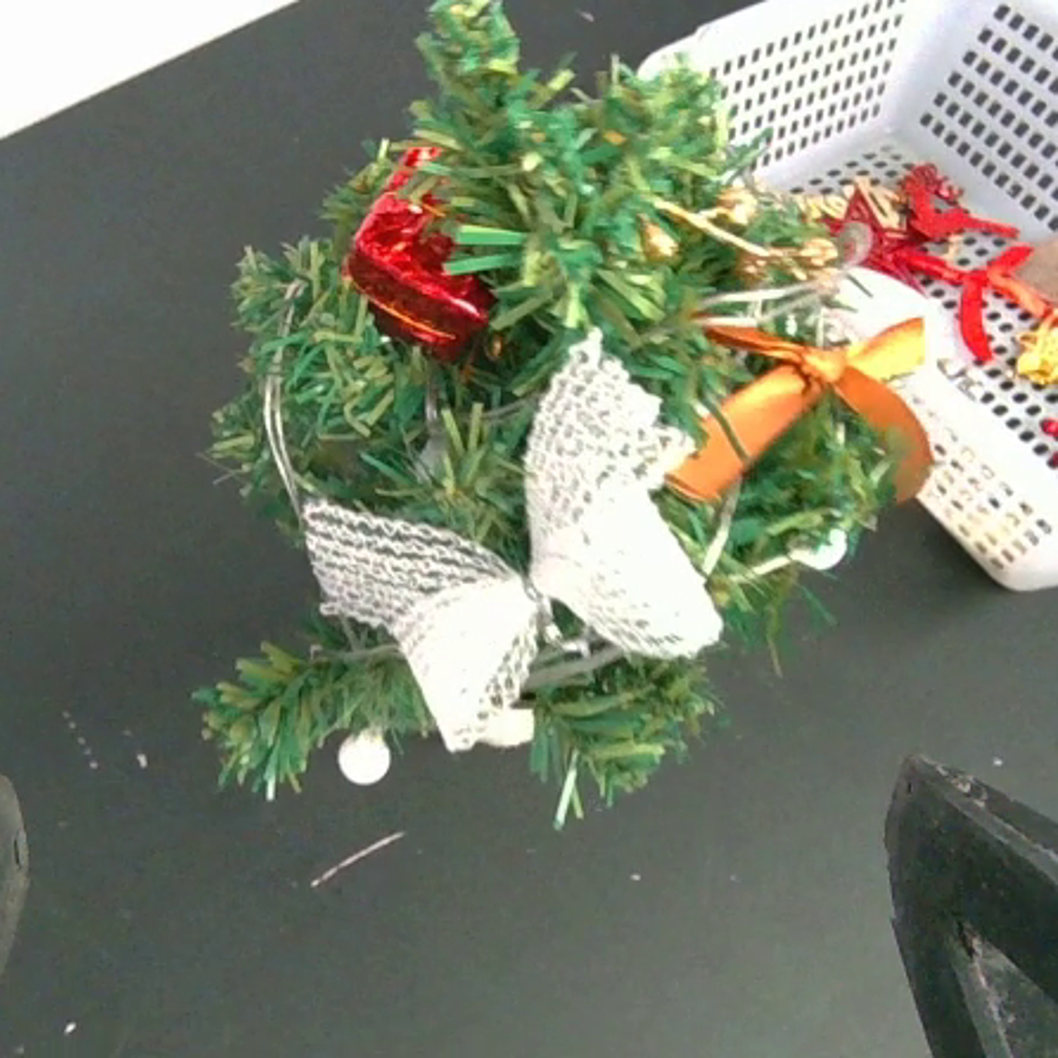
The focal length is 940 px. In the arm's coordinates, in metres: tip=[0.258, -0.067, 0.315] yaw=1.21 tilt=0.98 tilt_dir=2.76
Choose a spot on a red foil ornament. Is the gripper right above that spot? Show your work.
Red foil ornament: at (432, 309)
Going straight down, the gripper lands at: (439, 984)
Offset right in the picture ≈ -0.004 m
Offset up in the picture ≈ 0.125 m
Picture right, in the arm's axes = (cos(yaw), sin(yaw)) = (cos(1.21), sin(1.21)) = (0.353, 0.936)
Picture up, in the arm's axes = (-sin(yaw), cos(yaw)) = (-0.936, 0.353)
Move = offset right * picture right + offset up * picture up = -0.004 * (0.353, 0.936) + 0.125 * (-0.936, 0.353) = (-0.118, 0.040) m
Target = tip + move = (0.258, -0.067) + (-0.118, 0.040) = (0.140, -0.027) m
Distance to move = sqrt((-0.118)^2 + 0.040^2) = 0.125 m
Lined up (within 0.02 m)? 0.125 >= 0.02, so no
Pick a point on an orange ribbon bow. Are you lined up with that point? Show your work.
Orange ribbon bow: at (760, 411)
Going straight down, the gripper lands at: (439, 984)
Offset right in the picture ≈ 0.065 m
Offset up in the picture ≈ 0.095 m
Picture right, in the arm's axes = (cos(yaw), sin(yaw)) = (cos(1.21), sin(1.21)) = (0.353, 0.936)
Picture up, in the arm's axes = (-sin(yaw), cos(yaw)) = (-0.936, 0.353)
Move = offset right * picture right + offset up * picture up = 0.065 * (0.353, 0.936) + 0.095 * (-0.936, 0.353) = (-0.066, 0.094) m
Target = tip + move = (0.258, -0.067) + (-0.066, 0.094) = (0.192, 0.027) m
Distance to move = sqrt((-0.066)^2 + 0.094^2) = 0.115 m
Lined up (within 0.02 m)? 0.115 >= 0.02, so no
